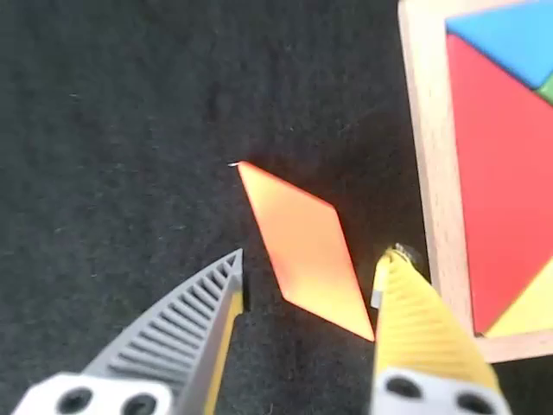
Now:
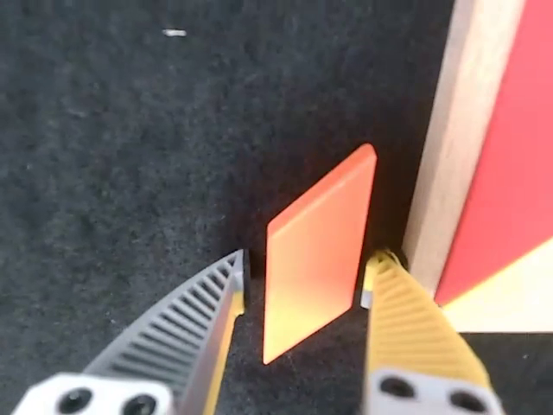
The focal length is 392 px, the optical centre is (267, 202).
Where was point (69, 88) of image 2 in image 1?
[169, 210]
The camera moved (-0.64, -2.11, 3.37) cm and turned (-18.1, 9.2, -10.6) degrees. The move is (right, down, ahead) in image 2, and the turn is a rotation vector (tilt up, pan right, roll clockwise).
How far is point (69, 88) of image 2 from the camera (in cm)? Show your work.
Match in image 1: (169, 210)
Lens distortion: small
With the camera's turn undone = (169, 210) rotated by (18.1, -9.2, 10.6) degrees = (104, 53)
Parallax in x = 104 - 69 = 35 px
Pixels from centre = 104 - 267 = -163 px
Depth = (focal length * move right - pixels from centre * move ahead) / parallax = (392 * (-0.64) - (-163) * 3.37) / 35 = (-250.88 - (-549.31)) / 35 = 298.43 / 35 = 8.5 cm
